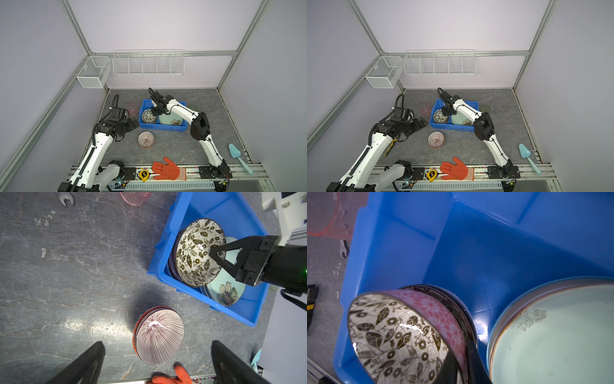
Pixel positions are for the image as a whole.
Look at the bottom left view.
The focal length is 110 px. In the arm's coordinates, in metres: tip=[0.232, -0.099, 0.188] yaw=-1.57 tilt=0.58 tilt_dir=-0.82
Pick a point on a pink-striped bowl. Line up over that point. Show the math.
Pink-striped bowl: pixel (158, 338)
Where the gripper would land: (121, 303)
Gap right in the image ~ 0.081 m
Gap up in the image ~ -0.084 m
Image right, in the arm's axes = (cos(yaw), sin(yaw)) = (cos(-1.57), sin(-1.57)) = (0.001, -1.000)
Image up, in the arm's axes = (-sin(yaw), cos(yaw)) = (1.000, 0.001)
Move = gap right * image right + gap up * image up = 0.081 * (0.001, -1.000) + (-0.084) * (1.000, 0.001) = (-0.084, -0.081) m
Goal = tip + move = (0.232, -0.099) + (-0.084, -0.081) = (0.148, -0.180) m
Distance to move = sqrt((-0.084)**2 + (-0.081)**2) = 0.117 m
Lined up to begin with (within 0.02 m)? 0.117 >= 0.02, so no
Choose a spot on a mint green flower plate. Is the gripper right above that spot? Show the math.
Mint green flower plate: pixel (227, 291)
Where the gripper would land: (121, 303)
Gap right in the image ~ 0.331 m
Gap up in the image ~ 0.012 m
Image right, in the arm's axes = (cos(yaw), sin(yaw)) = (cos(-1.57), sin(-1.57)) = (0.001, -1.000)
Image up, in the arm's axes = (-sin(yaw), cos(yaw)) = (1.000, 0.001)
Move = gap right * image right + gap up * image up = 0.331 * (0.001, -1.000) + 0.012 * (1.000, 0.001) = (0.012, -0.331) m
Goal = tip + move = (0.232, -0.099) + (0.012, -0.331) = (0.244, -0.430) m
Distance to move = sqrt(0.012**2 + (-0.331)**2) = 0.331 m
Lined up (within 0.02 m)? 0.331 >= 0.02, so no
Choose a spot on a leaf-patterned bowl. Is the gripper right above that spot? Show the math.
Leaf-patterned bowl: pixel (196, 253)
Where the gripper would land: (121, 303)
Gap right in the image ~ 0.162 m
Gap up in the image ~ 0.110 m
Image right, in the arm's axes = (cos(yaw), sin(yaw)) = (cos(-1.57), sin(-1.57)) = (0.001, -1.000)
Image up, in the arm's axes = (-sin(yaw), cos(yaw)) = (1.000, 0.001)
Move = gap right * image right + gap up * image up = 0.162 * (0.001, -1.000) + 0.110 * (1.000, 0.001) = (0.110, -0.162) m
Goal = tip + move = (0.232, -0.099) + (0.110, -0.162) = (0.342, -0.261) m
Distance to move = sqrt(0.110**2 + (-0.162)**2) = 0.196 m
Lined up (within 0.02 m)? 0.196 >= 0.02, so no
